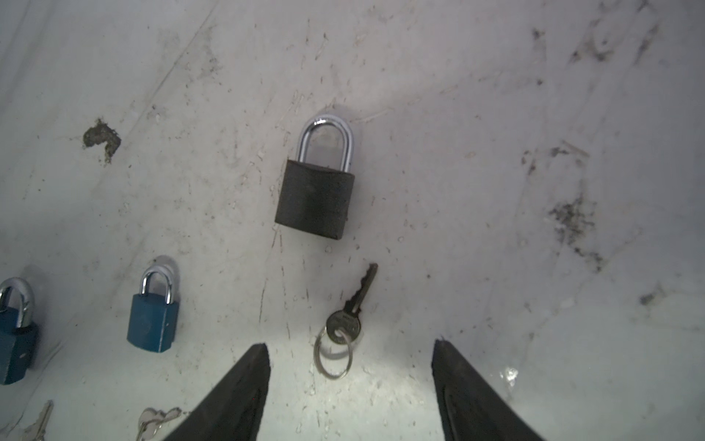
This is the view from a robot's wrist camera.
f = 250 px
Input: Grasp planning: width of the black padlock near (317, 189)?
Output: 1.2 inches.
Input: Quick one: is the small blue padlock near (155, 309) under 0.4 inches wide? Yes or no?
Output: No.
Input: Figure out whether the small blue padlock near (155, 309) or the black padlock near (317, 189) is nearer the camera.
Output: The black padlock.
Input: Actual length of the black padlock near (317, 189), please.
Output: 2.0 inches.
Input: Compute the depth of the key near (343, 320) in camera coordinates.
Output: 4.6 inches.
